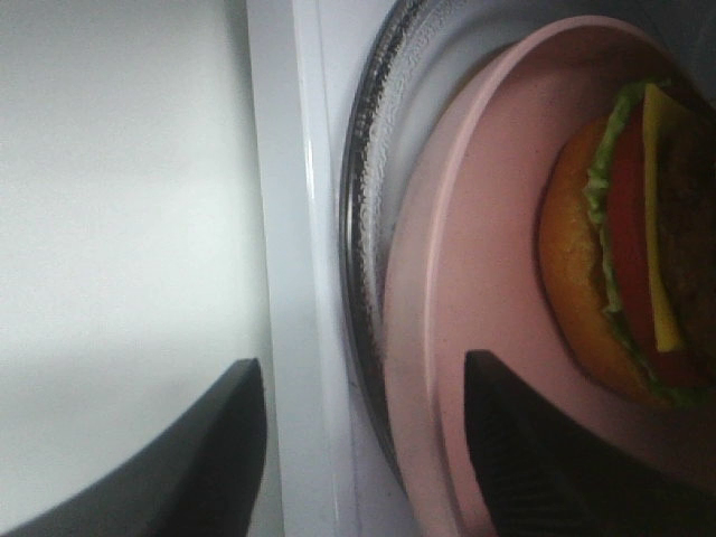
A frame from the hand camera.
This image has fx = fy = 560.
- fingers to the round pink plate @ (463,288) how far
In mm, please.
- 63mm
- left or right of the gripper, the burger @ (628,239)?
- right
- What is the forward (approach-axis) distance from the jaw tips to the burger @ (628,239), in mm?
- 50mm
